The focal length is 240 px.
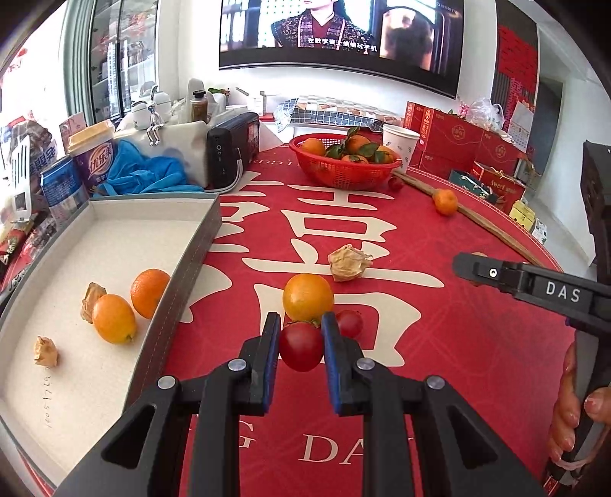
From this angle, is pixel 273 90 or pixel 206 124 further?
pixel 273 90

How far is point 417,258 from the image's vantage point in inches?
8.59

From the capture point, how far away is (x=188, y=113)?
0.23 meters

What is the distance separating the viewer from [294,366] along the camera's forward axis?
10.7 centimetres

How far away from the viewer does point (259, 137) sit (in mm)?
380

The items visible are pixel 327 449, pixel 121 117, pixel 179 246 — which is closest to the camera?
pixel 327 449

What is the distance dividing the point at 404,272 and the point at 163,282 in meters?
0.20

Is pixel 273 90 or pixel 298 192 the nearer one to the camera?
pixel 298 192

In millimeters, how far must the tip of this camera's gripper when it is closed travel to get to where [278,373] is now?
37

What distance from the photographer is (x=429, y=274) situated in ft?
0.67

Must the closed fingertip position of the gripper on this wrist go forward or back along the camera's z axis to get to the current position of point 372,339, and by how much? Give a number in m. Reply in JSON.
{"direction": "forward", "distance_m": 0.022}

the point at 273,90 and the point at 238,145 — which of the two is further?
the point at 273,90

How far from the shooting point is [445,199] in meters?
0.27

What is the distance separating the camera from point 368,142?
11.27 inches

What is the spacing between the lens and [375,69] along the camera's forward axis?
4.003 ft

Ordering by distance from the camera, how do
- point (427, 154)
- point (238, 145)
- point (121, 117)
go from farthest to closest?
point (121, 117), point (427, 154), point (238, 145)

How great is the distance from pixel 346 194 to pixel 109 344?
31.6cm

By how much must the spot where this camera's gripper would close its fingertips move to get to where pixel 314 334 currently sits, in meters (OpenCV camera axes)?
(0.007, 0.001, -0.021)

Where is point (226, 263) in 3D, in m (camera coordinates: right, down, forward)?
(-0.065, 0.002, 0.200)

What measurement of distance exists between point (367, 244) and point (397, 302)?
0.07m

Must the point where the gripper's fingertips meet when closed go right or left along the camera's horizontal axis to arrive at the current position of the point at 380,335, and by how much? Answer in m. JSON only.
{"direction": "right", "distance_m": 0.059}

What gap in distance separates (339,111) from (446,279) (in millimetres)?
1451

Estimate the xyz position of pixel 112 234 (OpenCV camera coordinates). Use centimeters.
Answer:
(-22.5, -3.2, 21.5)

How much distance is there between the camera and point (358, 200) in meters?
0.30

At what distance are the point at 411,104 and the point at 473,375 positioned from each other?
1.60 metres

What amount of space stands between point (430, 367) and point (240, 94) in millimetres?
1994

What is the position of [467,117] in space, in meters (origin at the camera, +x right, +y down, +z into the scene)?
(1.161, -0.989, 1.072)
